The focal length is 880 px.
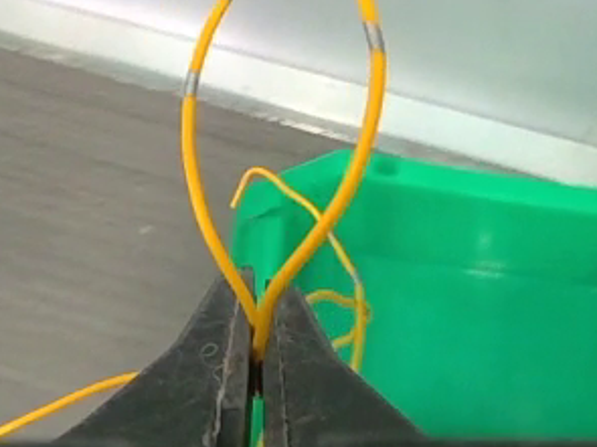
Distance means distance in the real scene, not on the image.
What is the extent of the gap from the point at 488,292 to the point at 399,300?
3.6cm

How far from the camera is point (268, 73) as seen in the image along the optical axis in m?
0.414

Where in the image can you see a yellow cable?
(371, 37)

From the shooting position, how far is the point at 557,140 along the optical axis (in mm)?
400

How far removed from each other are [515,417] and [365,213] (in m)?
0.101

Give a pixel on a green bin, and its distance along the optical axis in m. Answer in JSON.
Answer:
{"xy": [545, 340], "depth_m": 0.351}

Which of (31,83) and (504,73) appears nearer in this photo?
(504,73)

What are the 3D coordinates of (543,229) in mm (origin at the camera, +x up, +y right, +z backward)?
(-2, 86, -310)

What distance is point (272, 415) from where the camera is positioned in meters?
0.088

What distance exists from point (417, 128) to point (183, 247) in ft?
0.395

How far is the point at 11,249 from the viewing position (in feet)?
1.237

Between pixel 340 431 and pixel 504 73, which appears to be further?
pixel 504 73

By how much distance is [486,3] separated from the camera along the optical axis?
0.326 m

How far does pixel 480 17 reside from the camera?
0.335 metres

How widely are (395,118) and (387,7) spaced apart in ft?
0.227

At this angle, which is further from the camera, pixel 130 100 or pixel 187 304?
pixel 130 100

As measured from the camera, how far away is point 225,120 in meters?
0.392

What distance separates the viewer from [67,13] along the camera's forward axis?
42.7 cm

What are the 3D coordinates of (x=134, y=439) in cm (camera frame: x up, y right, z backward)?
(-2.0, -1.5, -8.1)
